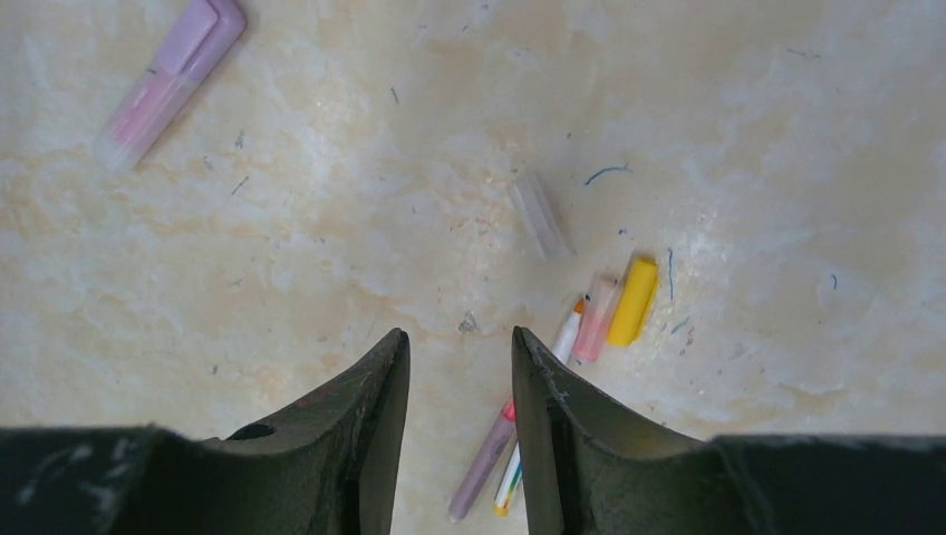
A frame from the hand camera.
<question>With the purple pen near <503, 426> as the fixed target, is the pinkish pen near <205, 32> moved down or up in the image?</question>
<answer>down</answer>
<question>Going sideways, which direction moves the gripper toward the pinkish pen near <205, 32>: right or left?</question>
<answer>left</answer>
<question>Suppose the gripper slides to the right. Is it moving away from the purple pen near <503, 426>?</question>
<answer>no</answer>
